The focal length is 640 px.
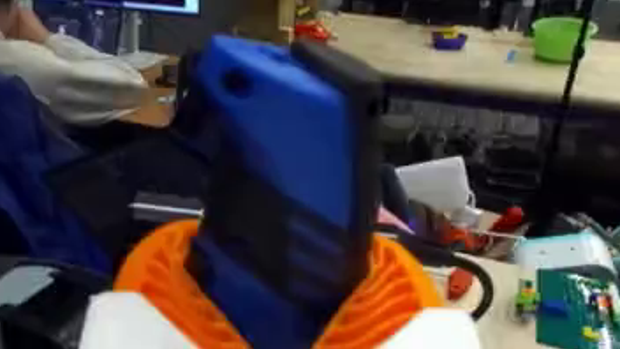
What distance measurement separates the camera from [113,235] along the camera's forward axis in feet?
3.063

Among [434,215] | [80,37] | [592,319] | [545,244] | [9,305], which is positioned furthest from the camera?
[80,37]

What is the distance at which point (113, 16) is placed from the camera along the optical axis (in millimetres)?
1862

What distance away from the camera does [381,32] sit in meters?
2.607

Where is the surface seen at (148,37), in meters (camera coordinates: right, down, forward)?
(-0.574, -0.485, 2.277)

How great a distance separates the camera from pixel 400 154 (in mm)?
2793

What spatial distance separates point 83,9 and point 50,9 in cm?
11.5

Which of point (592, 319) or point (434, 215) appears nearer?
point (592, 319)

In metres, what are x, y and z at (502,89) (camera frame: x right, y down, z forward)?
(0.588, -0.261, 2.048)

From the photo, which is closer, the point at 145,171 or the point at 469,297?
the point at 469,297

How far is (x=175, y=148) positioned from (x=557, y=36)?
174.9cm

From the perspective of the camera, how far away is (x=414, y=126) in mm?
2945

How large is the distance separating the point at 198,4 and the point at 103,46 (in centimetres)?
31.6

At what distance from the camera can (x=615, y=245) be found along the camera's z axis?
1003 millimetres

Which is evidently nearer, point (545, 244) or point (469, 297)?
point (469, 297)

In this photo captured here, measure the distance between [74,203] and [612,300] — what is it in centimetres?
76.2

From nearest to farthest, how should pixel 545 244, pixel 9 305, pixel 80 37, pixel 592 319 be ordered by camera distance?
pixel 9 305 → pixel 592 319 → pixel 545 244 → pixel 80 37

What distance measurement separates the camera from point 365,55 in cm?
226.0

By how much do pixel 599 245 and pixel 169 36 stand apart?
5.645 ft

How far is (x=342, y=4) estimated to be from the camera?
4509mm

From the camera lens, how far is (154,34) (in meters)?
2.280

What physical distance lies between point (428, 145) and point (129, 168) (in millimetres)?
2026

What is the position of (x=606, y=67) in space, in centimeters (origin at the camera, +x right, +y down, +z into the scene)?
(104.7, -37.6, 239.3)
